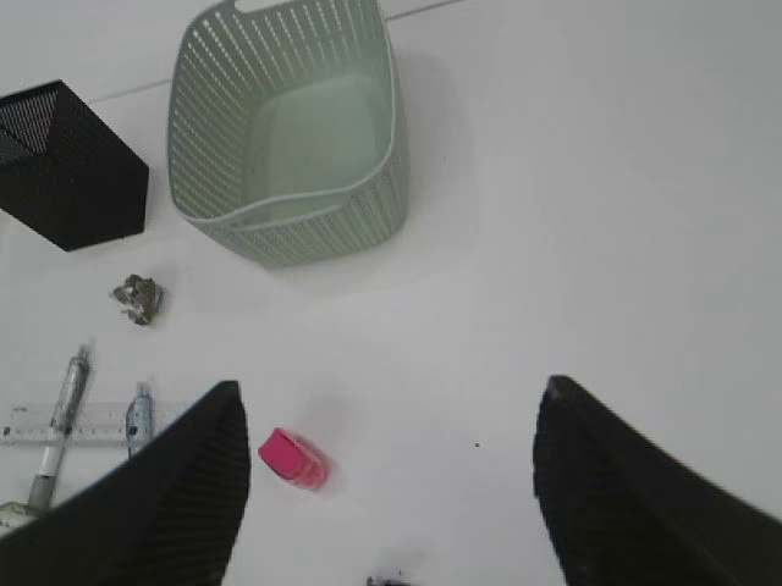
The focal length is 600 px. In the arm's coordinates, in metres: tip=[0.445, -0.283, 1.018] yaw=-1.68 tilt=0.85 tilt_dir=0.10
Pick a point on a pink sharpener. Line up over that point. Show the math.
Pink sharpener: at (295, 457)
Spot straight below the gripper: (485, 477)
Gap right in the image ~ -0.103 m
Gap up in the image ~ 0.013 m
Image right, in the arm's axes = (cos(yaw), sin(yaw)) = (cos(-1.68), sin(-1.68)) = (-0.109, -0.994)
Image up, in the arm's axes = (-sin(yaw), cos(yaw)) = (0.994, -0.109)
Move = gap right * image right + gap up * image up = -0.103 * (-0.109, -0.994) + 0.013 * (0.994, -0.109) = (0.024, 0.101) m
Goal = tip + move = (0.445, -0.283) + (0.024, 0.101) = (0.469, -0.182) m
Length of the move = sqrt(0.024**2 + 0.101**2) = 0.104 m
Lined up before moving (within 0.02 m)? 0.104 >= 0.02, so no
